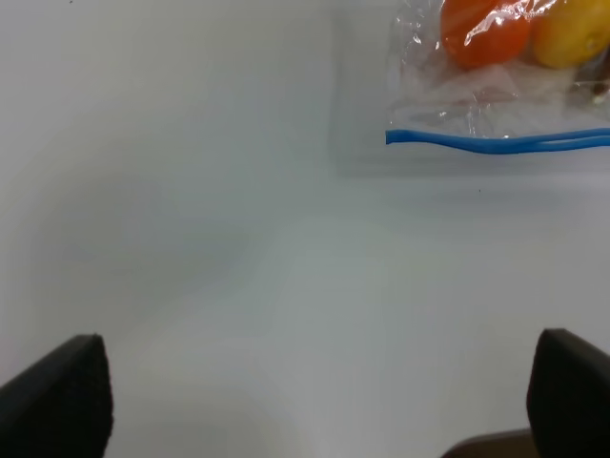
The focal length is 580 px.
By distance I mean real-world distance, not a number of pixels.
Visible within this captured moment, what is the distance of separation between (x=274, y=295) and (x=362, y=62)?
10.71 inches

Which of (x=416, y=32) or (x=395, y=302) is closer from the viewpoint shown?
(x=395, y=302)

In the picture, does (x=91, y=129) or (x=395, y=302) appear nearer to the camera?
(x=395, y=302)

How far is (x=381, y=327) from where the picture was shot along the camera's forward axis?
41.8cm

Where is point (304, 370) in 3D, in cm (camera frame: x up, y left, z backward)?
(-10.0, 0.0, -40.1)

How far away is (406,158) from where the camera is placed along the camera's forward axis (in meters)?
0.51

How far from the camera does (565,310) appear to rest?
42.1 cm

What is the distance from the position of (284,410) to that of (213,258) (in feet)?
0.44

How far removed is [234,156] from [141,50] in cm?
17.9

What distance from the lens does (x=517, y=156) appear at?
51.0 cm

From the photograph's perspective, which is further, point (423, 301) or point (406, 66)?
point (406, 66)

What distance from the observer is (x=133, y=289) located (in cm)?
44.4

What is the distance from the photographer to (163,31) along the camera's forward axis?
61.7 cm

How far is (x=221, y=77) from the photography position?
1.886 feet

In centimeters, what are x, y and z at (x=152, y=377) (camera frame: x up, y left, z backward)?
(-10.5, 10.4, -40.2)

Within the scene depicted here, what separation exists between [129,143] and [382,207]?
0.24 m

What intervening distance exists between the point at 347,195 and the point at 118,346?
21.6 cm

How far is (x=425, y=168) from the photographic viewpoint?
1.658 ft

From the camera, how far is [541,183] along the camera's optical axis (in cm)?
49.1

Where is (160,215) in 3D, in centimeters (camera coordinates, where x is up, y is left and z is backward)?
(0.9, 11.9, -48.4)

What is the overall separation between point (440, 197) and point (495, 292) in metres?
0.10
